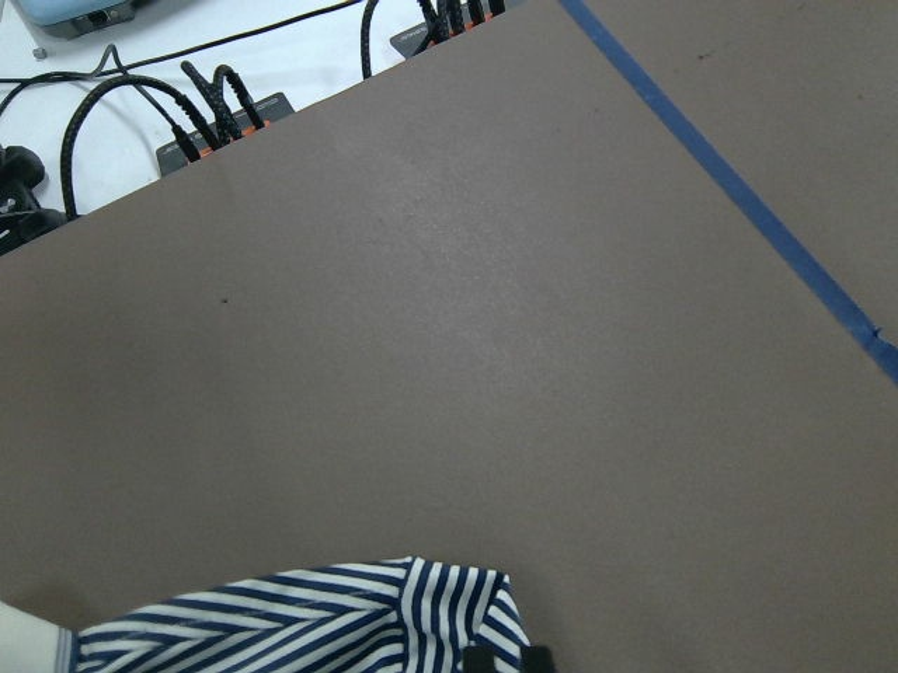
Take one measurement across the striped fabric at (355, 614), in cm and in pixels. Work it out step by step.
Actual size ≈ 13.6 cm
Opposite edges: (126, 614), (517, 614)
Size in the image = 517 - 126 = 391 px
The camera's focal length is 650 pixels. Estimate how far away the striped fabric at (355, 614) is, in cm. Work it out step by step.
Depth = focal length × actual size / size in the image = 650 × 13.6 / 391 = 22.6 cm
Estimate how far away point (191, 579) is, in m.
0.235
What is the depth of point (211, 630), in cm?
22.3
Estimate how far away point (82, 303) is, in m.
0.286
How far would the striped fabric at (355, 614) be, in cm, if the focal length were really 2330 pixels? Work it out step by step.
Depth = focal length × actual size / size in the image = 2330 × 13.6 / 391 = 81.0 cm
